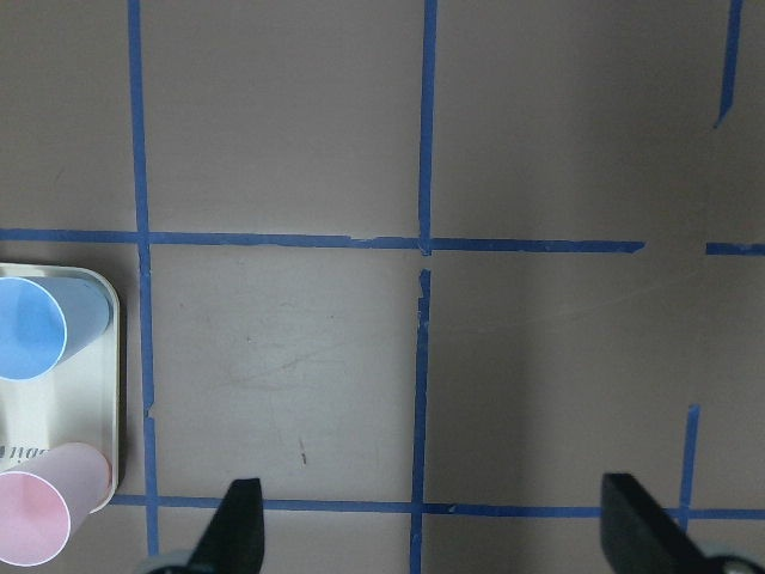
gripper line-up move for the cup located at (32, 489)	31.0 centimetres to the left; 14.3 centimetres down
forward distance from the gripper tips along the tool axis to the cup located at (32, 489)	28.4 centimetres
